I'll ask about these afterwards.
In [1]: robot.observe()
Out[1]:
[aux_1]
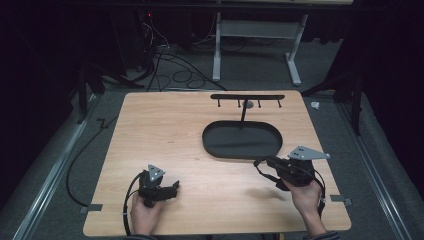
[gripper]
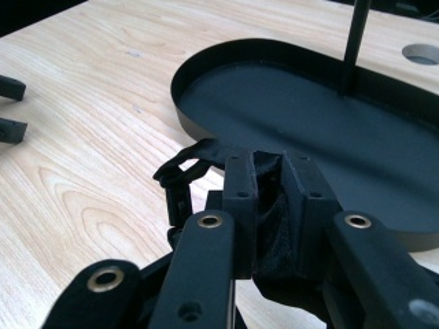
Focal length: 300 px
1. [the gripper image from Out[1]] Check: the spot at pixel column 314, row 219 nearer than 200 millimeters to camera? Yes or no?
Yes
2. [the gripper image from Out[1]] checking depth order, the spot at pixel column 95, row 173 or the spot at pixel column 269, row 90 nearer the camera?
spot at pixel column 95, row 173
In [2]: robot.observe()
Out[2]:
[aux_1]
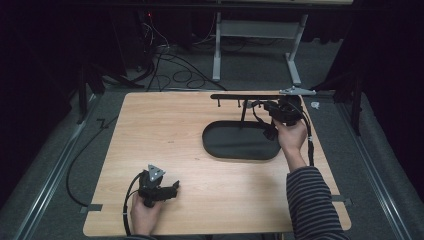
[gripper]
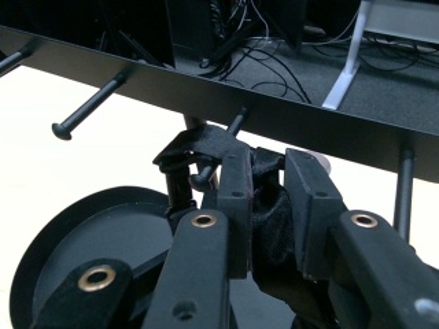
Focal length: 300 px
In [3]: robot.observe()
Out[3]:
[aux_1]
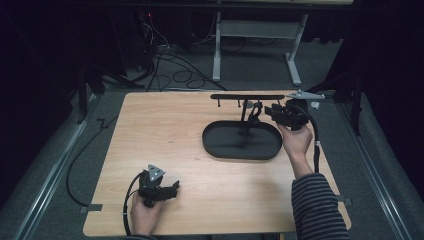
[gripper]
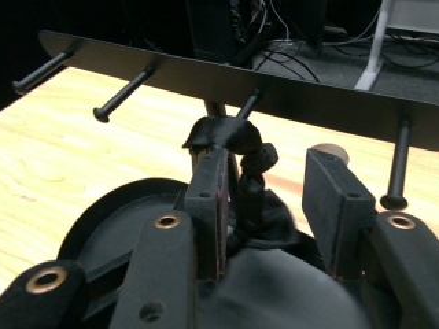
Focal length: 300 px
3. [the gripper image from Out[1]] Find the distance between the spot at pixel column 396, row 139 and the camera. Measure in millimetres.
254
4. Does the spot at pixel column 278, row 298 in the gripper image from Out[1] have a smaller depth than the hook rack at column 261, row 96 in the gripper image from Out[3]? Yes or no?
Yes
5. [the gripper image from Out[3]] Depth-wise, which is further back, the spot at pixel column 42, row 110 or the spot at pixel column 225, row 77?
spot at pixel column 42, row 110
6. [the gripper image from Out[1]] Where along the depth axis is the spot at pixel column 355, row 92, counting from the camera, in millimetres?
294
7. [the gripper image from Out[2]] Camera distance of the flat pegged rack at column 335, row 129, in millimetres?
114
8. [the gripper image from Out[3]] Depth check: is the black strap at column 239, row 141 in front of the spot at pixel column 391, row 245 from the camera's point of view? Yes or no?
No
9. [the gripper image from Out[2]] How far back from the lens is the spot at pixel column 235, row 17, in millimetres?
1707
